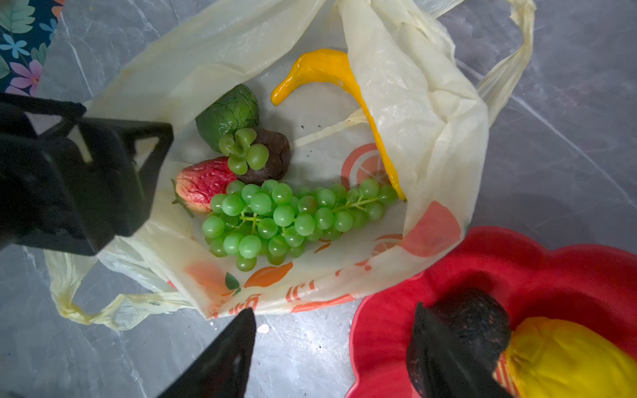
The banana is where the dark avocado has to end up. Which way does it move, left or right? left
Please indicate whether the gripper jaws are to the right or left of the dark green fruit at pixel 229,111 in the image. right
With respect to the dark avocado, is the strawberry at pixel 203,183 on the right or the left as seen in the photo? left
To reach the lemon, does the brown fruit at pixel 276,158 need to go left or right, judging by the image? right
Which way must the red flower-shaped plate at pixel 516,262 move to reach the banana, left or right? left
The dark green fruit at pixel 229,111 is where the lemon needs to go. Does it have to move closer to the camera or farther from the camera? farther
